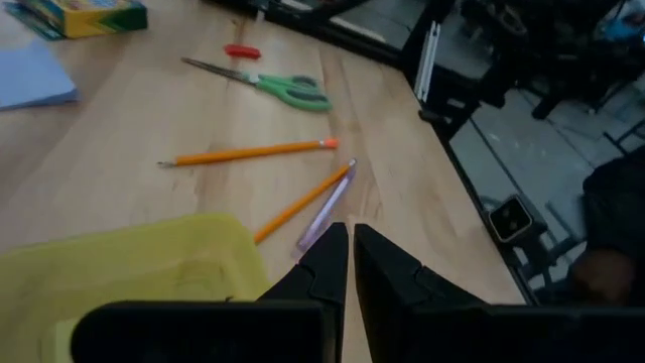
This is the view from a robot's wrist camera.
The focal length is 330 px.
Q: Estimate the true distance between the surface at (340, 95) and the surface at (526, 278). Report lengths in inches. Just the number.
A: 13.4
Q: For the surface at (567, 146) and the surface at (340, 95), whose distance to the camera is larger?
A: surface at (567, 146)
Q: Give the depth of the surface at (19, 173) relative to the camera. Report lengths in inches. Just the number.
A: 8.7
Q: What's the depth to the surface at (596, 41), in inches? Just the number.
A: 22.2
